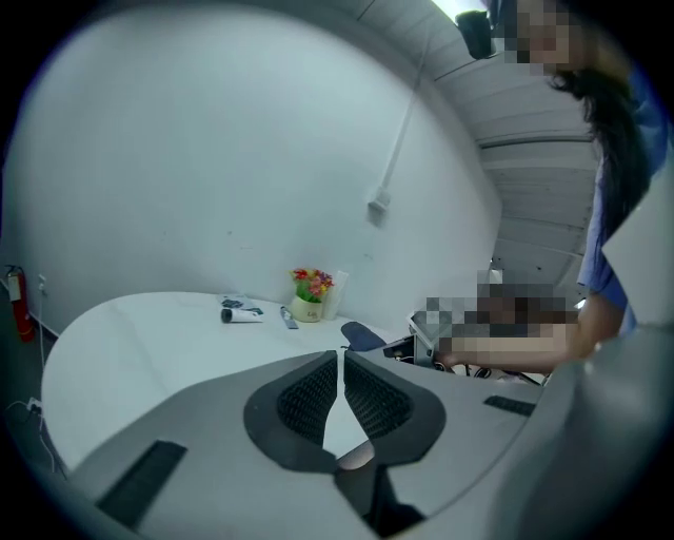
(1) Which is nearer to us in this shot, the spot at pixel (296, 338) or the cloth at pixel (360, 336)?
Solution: The cloth at pixel (360, 336) is closer.
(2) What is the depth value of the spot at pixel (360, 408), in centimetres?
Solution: It's about 8.2 cm away.
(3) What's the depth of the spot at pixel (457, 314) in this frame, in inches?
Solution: Depth: 8.3 in.
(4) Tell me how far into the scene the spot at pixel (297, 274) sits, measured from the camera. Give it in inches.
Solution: Looks like 21.2 in.
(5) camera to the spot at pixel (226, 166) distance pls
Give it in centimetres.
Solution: The camera is 41.5 cm from the spot at pixel (226, 166).
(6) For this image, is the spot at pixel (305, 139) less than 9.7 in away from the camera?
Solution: nope
